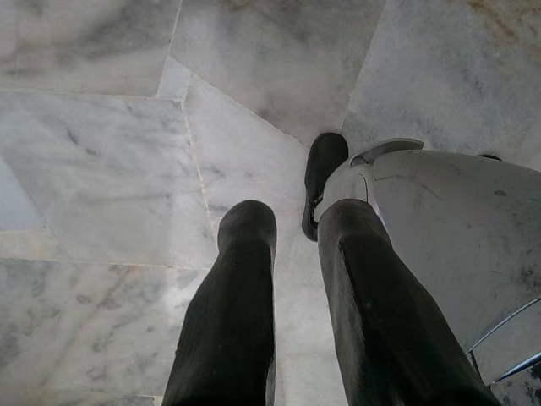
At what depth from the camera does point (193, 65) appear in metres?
0.56

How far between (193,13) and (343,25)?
0.800 ft

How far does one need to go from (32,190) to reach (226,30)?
455 millimetres

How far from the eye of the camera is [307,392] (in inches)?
28.25

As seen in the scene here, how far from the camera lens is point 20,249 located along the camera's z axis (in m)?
0.65

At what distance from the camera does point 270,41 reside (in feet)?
1.80

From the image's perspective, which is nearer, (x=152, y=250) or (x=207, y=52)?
(x=207, y=52)

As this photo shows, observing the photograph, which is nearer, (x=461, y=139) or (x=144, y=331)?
(x=461, y=139)

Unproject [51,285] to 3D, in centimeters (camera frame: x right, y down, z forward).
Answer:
(-43.9, 15.5, 66.3)

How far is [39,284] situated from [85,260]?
11.6 cm

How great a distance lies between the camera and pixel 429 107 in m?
0.57

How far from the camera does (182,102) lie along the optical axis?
57.3cm

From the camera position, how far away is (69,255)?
64.7cm

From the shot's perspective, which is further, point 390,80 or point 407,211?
point 390,80

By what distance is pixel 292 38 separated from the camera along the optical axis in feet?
1.79

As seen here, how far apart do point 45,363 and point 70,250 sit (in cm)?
27.8

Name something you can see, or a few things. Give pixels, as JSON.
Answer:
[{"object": "silver leg shell", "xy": [439, 228]}]

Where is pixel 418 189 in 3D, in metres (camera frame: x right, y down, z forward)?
(0.075, -0.009, 0.174)
